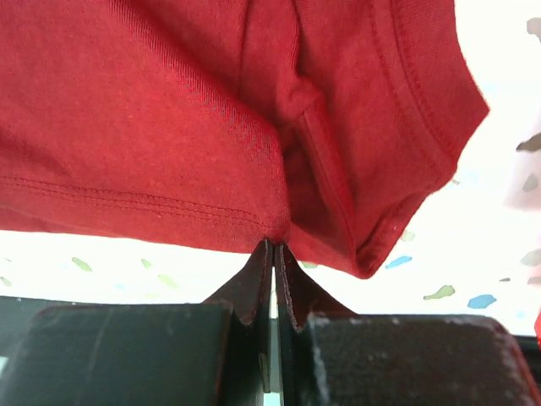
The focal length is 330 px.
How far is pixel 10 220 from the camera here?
0.209m

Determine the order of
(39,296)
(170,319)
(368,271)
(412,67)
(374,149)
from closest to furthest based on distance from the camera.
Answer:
(170,319) < (412,67) < (374,149) < (368,271) < (39,296)

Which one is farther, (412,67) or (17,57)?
(17,57)

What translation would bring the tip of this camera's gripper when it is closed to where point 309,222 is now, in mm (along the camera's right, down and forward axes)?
(16, -11, 3)

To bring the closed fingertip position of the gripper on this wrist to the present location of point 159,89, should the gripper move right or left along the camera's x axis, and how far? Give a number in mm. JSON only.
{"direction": "left", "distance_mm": 44}

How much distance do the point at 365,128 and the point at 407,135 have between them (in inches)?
0.63

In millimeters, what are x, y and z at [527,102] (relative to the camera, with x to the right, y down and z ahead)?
(87, -37, 114)

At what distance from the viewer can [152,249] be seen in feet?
0.705

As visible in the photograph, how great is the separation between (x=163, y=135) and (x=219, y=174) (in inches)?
1.12

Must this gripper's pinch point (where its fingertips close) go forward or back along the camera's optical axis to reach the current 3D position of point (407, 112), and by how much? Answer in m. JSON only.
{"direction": "back", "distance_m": 0.029}

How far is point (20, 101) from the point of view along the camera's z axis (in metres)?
0.148

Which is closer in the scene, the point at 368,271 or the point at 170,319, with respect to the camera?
the point at 170,319

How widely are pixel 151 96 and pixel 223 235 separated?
2.70 inches

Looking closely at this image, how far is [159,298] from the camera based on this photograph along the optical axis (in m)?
0.253

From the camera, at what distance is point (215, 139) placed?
0.133m

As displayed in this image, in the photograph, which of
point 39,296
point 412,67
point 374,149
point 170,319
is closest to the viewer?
point 170,319

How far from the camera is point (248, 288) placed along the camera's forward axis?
91 millimetres

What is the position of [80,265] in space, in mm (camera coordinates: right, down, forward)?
(-148, 43, 248)

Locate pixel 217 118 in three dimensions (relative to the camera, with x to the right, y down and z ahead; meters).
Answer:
(-0.023, -0.034, 0.127)

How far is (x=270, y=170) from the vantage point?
5.15 inches

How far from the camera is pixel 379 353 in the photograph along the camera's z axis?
31 mm

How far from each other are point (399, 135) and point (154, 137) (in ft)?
0.330

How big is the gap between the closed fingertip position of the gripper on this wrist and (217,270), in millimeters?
77

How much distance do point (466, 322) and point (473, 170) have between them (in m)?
0.121

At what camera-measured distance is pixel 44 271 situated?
268 mm

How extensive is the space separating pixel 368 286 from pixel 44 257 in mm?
239

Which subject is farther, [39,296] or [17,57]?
[39,296]
